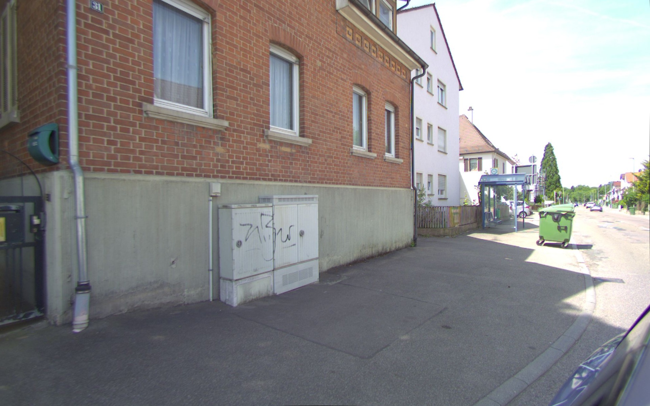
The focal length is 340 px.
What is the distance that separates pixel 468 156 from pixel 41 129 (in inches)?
1561

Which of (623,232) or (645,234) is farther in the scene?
(623,232)

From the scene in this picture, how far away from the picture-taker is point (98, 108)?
3.58 m

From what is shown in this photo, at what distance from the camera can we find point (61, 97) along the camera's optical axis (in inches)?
131

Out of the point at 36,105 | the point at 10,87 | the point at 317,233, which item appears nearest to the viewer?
the point at 36,105

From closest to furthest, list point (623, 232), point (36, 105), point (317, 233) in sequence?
1. point (36, 105)
2. point (317, 233)
3. point (623, 232)

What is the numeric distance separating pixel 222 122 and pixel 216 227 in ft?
4.62

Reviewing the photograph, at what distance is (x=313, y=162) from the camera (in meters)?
6.55

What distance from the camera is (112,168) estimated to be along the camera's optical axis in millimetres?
3682

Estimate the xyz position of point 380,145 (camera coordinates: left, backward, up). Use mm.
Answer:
(-1565, -8791, 1346)

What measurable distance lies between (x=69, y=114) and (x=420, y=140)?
603 inches

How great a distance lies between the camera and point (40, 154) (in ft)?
10.8

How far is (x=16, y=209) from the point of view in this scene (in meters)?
3.19

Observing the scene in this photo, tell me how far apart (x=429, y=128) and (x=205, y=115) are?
1594 centimetres

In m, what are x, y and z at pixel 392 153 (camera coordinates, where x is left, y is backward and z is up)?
(-2.12, -9.84, 1.28)

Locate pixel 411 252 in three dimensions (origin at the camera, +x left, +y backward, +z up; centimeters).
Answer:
(-252, -934, -142)

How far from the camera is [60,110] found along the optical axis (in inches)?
132

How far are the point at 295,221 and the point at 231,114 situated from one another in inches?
73.5

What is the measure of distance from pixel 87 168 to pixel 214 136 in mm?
1653

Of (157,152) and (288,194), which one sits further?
(288,194)

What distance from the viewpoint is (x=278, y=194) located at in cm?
526

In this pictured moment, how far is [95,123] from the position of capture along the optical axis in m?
3.55

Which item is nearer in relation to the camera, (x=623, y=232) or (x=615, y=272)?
(x=615, y=272)
